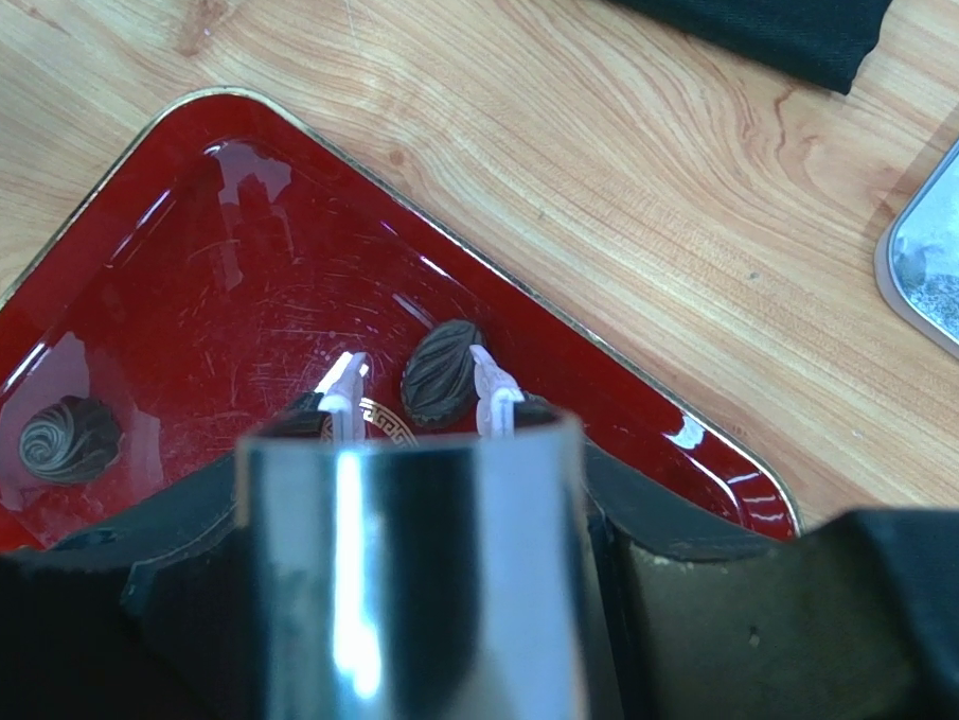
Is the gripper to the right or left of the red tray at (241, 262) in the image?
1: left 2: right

2

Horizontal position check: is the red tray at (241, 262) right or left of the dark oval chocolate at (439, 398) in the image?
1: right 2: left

2

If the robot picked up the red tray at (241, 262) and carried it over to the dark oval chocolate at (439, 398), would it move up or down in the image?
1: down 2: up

1

